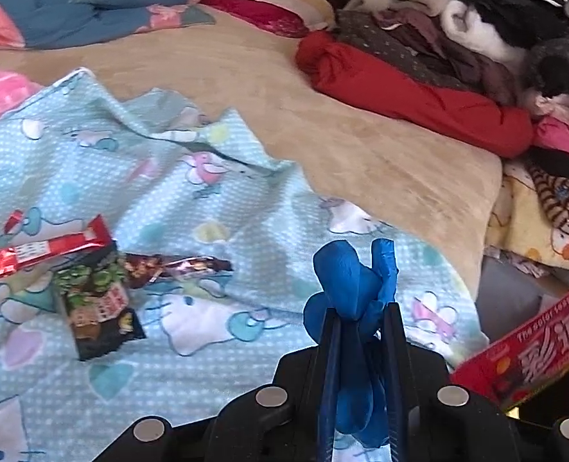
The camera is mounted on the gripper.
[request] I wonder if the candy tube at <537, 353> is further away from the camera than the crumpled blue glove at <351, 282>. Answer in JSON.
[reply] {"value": true}
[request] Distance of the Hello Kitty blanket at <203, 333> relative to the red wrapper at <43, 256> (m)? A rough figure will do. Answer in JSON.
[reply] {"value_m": 0.13}
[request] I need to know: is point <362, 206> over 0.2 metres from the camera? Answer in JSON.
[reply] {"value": true}
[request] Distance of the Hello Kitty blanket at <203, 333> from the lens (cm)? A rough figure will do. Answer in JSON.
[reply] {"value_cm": 26}
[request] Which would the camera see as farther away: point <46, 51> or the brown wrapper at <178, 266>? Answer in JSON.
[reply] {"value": "point <46, 51>"}
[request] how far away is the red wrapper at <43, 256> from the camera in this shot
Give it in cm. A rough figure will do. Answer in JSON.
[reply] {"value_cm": 24}
